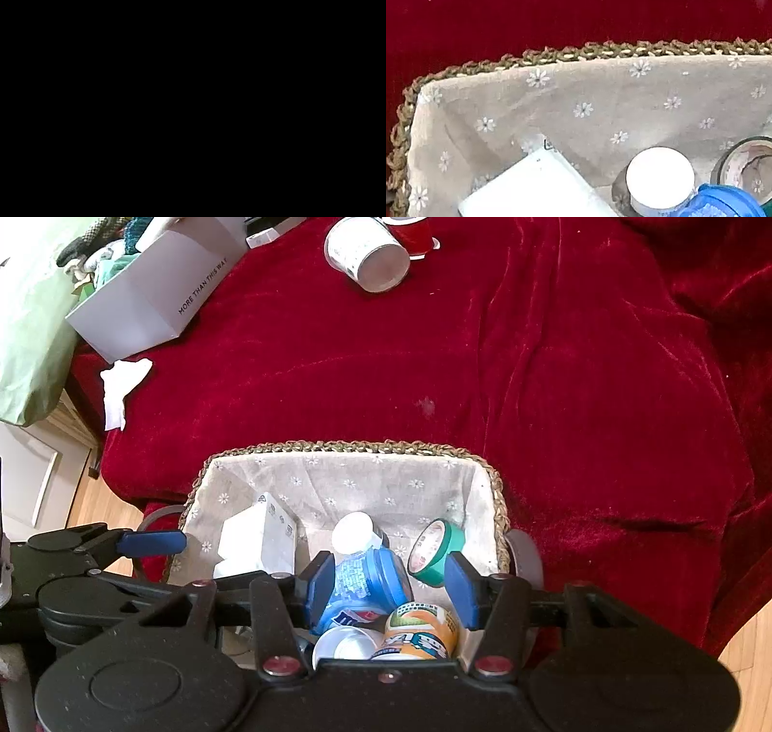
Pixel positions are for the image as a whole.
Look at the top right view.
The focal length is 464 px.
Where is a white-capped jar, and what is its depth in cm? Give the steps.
Position in the image: (660, 179)
Edge pixels: (628, 211), (684, 156)
Size in pixels = √((684 − 628)² + (211 − 156)²) = 78 px
True size ≈ 4.3 cm
Distance from the camera = focal length × true size ÷ size in pixels = 464 × 4.3 ÷ 78 = 25.6 cm
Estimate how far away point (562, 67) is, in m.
0.203
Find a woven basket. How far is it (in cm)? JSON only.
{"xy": [632, 50], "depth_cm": 21.2}
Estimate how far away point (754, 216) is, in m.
0.222
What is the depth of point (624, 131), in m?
0.241
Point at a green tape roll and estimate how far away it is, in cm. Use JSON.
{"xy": [761, 166], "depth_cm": 25.9}
